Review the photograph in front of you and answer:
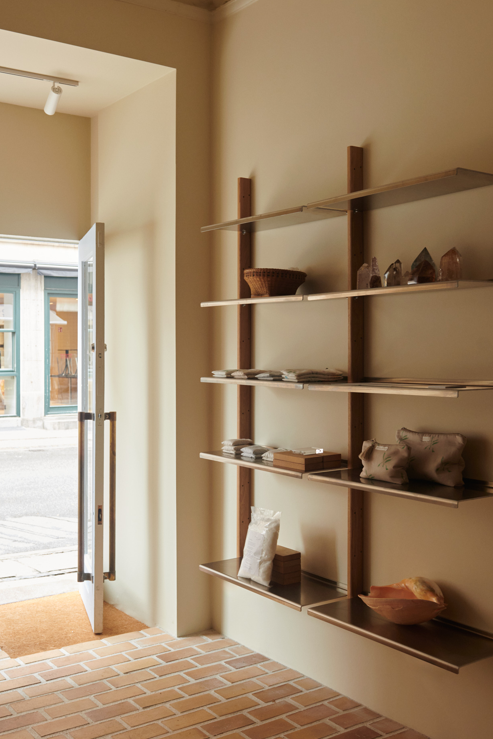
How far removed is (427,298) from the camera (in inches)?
108

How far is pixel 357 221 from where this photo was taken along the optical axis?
299cm

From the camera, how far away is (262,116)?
11.7 feet

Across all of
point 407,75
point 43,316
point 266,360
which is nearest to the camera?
point 407,75

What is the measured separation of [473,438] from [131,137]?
8.46 feet

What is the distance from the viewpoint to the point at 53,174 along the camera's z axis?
175 inches

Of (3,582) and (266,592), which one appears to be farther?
(3,582)

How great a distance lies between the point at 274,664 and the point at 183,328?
1.64m

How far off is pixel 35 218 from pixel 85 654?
242 cm

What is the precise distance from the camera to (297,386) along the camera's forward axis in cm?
297

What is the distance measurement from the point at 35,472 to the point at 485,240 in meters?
7.07

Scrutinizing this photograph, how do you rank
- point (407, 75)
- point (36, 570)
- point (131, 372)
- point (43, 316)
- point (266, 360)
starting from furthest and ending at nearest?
1. point (43, 316)
2. point (36, 570)
3. point (131, 372)
4. point (266, 360)
5. point (407, 75)

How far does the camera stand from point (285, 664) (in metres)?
3.44

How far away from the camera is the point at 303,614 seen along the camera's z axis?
332 centimetres

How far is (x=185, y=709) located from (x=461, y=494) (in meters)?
1.44

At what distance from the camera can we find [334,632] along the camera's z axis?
318 cm

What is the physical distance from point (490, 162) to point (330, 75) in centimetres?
94

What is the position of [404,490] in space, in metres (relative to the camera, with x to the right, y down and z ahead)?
(0.52, 0.40, 2.50)

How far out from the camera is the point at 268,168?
3.54 metres

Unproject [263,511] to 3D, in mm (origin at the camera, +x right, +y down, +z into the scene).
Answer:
(74, 637, 3428)

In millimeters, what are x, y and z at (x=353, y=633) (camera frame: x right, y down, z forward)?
(420, 1034, 3002)

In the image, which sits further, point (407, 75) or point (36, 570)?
point (36, 570)

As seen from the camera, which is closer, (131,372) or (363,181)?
(363,181)
